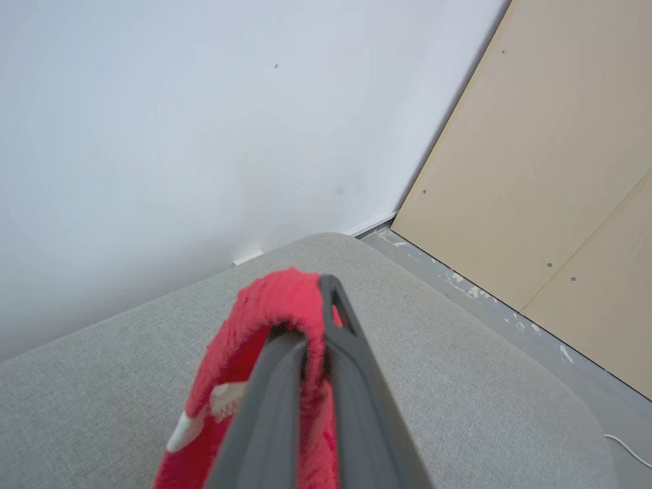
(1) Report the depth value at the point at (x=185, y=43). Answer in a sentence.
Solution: The distance between the lens and the point at (x=185, y=43) is 34.3cm.
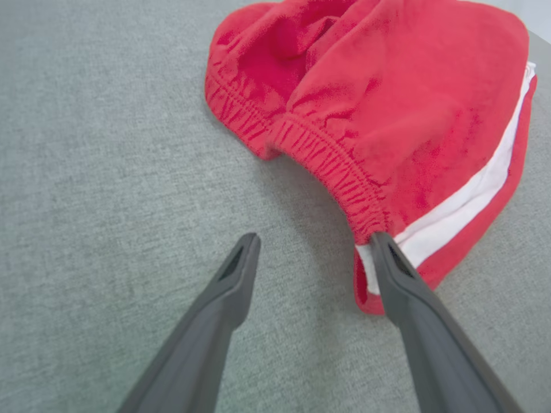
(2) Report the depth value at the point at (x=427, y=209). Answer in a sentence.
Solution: The distance between the lens and the point at (x=427, y=209) is 12.6cm.
